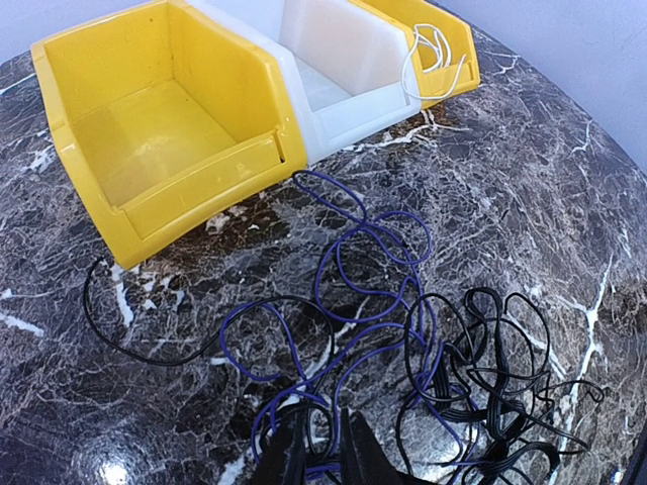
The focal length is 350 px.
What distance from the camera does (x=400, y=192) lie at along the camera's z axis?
240 millimetres

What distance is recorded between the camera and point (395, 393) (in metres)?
0.17

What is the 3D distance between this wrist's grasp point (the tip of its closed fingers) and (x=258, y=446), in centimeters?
7.0

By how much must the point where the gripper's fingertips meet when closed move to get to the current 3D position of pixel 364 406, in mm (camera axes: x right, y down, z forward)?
(22, 28, 68)

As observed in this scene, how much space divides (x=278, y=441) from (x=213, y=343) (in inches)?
3.98

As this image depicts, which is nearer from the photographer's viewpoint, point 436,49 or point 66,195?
point 66,195

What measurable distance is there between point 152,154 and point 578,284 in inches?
13.59

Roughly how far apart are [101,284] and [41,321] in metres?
0.04

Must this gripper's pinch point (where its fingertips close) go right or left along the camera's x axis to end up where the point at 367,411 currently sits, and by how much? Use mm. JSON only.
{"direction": "right", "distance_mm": 24}

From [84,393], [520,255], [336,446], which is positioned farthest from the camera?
[520,255]

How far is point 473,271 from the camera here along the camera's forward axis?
0.22 meters

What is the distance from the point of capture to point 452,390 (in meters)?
0.17

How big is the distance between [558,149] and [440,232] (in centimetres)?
25.4

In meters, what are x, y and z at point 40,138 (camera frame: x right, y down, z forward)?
(-0.224, -0.086, 0.213)

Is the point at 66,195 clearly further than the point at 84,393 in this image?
Yes

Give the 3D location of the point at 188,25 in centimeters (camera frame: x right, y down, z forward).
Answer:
(-8.9, -15.4, 20.1)

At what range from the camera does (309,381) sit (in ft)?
0.52

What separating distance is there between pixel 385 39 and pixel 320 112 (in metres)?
0.10

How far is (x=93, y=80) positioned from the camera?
211 millimetres

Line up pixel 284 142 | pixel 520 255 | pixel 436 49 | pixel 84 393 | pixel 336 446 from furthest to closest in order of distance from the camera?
pixel 436 49
pixel 520 255
pixel 284 142
pixel 84 393
pixel 336 446

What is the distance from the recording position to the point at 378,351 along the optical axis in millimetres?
169

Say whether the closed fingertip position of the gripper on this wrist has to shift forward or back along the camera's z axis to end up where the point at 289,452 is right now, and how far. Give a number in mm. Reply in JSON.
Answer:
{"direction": "back", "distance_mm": 23}

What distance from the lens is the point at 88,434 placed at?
0.13 m

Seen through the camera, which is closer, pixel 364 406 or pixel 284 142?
pixel 364 406

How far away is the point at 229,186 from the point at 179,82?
154mm

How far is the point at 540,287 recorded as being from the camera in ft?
0.72

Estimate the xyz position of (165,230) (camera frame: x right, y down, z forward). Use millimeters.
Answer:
(-72, -6, 158)
